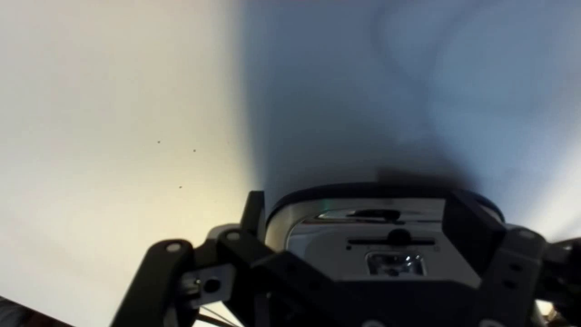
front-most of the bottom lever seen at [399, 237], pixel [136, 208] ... The bottom lever seen at [399, 237].
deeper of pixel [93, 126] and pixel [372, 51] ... Pixel [93, 126].
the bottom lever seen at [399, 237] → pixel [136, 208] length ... 8 inches.
